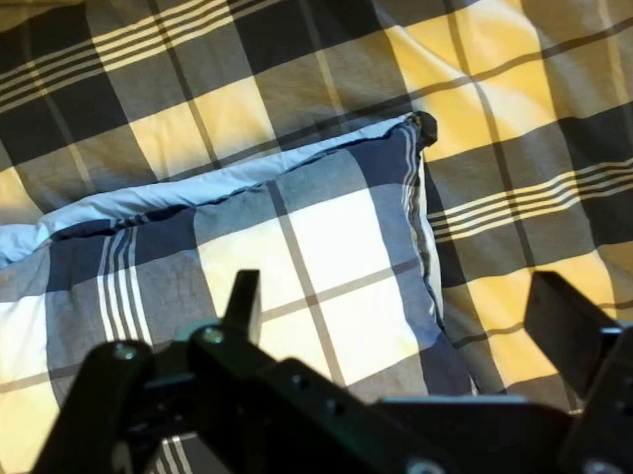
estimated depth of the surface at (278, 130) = 566 millimetres
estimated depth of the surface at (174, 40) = 545 millimetres
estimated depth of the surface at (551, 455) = 84 millimetres
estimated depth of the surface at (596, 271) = 601 millimetres
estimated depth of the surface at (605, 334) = 126 millimetres
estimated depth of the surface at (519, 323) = 623 millimetres
